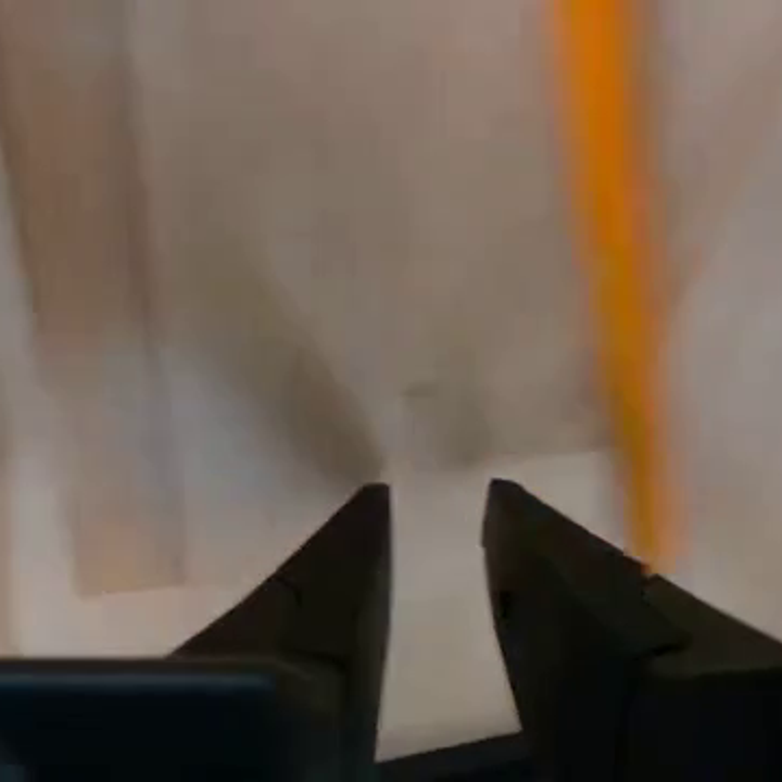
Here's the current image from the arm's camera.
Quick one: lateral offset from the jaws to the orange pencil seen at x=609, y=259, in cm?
right by 2.0 cm
